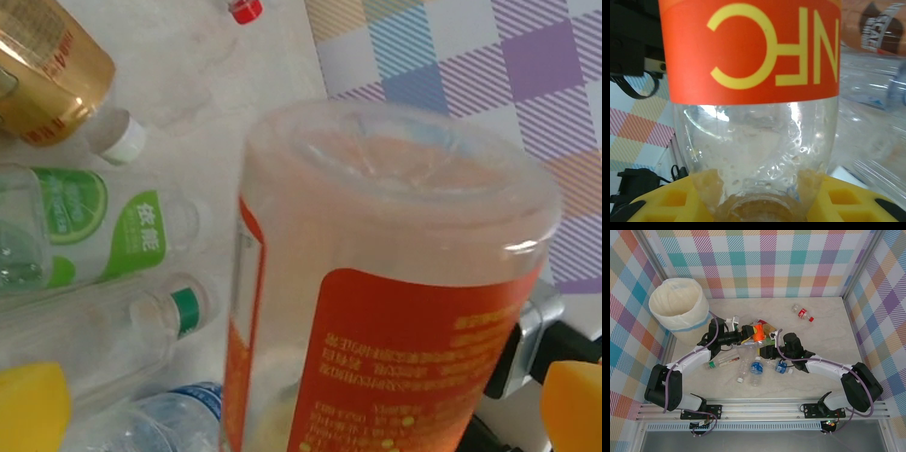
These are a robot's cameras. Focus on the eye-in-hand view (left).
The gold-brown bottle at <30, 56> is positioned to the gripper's left.
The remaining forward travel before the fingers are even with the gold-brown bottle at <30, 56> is 15.1 cm.
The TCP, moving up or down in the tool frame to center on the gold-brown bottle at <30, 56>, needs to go 4.1 cm up.
